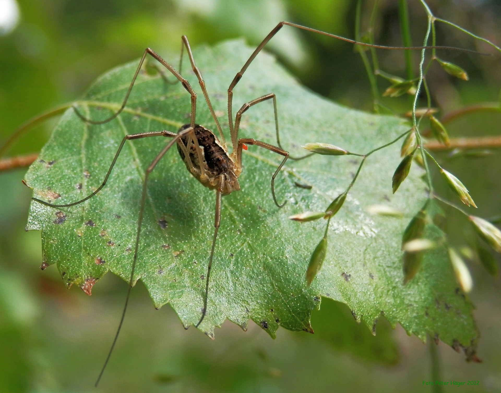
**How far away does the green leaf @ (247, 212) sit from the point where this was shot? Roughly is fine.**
About 2 inches.

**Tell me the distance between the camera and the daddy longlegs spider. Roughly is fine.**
About 2 inches.

